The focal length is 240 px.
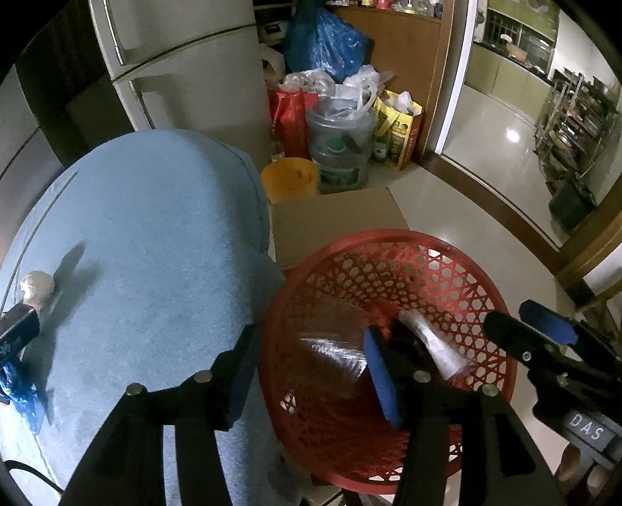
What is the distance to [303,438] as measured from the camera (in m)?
0.143

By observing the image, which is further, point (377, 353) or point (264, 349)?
point (264, 349)

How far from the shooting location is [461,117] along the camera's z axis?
158.3 cm

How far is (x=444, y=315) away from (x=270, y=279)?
0.207 m

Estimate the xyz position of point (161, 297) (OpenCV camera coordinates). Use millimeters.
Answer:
(-107, 31, 148)

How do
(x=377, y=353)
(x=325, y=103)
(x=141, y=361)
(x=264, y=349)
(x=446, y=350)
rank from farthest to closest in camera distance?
(x=325, y=103) → (x=446, y=350) → (x=264, y=349) → (x=141, y=361) → (x=377, y=353)

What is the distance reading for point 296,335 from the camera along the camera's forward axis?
0.661ft

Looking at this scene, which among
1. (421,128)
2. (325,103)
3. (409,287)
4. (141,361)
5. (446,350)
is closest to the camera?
(141,361)

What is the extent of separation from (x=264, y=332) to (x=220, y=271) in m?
0.059

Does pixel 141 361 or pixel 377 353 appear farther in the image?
pixel 141 361

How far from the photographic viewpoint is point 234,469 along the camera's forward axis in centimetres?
8.8

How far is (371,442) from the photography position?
17.6cm

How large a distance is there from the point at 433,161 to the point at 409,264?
1.218 m

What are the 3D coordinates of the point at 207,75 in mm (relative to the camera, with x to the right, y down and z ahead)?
(-331, -581, 575)

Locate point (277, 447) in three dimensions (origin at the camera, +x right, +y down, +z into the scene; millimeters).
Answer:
(-23, 135, 128)

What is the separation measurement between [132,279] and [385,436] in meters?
0.278

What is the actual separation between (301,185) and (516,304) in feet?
3.258

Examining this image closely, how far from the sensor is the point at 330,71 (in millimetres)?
885

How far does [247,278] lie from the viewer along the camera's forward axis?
0.163 meters

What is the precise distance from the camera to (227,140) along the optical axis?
32.22 inches

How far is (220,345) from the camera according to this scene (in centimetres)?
12.9

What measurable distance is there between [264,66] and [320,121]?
0.437 m

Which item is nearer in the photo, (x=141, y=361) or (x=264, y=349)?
(x=141, y=361)
